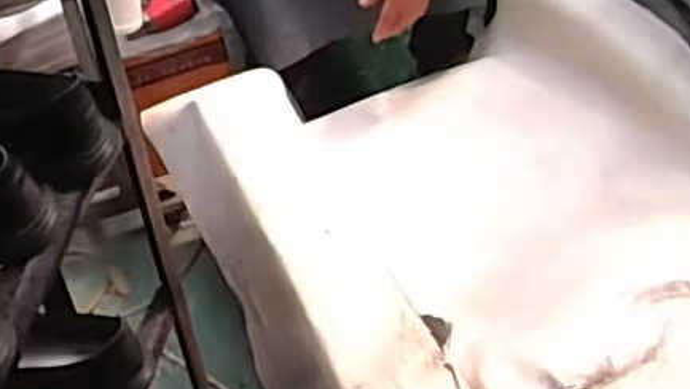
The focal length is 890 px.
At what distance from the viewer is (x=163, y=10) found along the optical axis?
155.6cm

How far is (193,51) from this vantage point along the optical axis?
1.570 meters

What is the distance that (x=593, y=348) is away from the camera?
106.7 centimetres

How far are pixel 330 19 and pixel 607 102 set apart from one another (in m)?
0.492

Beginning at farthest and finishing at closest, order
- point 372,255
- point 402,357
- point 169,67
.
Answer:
point 169,67 > point 372,255 > point 402,357

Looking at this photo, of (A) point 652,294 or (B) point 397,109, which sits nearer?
(A) point 652,294

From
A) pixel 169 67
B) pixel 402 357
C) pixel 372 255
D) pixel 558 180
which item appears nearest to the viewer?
pixel 402 357

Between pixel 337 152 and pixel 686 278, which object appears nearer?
pixel 686 278

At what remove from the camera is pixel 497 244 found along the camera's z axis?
128.5 cm

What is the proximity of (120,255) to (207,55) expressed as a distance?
40.7cm

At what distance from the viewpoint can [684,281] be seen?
3.668 ft

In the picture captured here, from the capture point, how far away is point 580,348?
3.519 ft

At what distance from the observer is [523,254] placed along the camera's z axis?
128.1 centimetres

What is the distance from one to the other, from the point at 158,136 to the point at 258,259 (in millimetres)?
321

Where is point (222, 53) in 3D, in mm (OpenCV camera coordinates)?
(-219, -252, 1574)

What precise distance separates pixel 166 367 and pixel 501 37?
84.7 centimetres

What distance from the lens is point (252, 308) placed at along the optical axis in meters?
1.394

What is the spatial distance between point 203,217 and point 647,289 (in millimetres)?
687

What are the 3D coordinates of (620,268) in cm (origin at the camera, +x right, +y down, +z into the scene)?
(36.5, 9.7, 122.1)

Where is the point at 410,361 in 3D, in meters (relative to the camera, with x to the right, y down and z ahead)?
(0.075, 0.193, 1.062)

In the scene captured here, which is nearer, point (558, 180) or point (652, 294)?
point (652, 294)

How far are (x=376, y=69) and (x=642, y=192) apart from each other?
2.487 ft

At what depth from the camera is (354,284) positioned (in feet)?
3.772
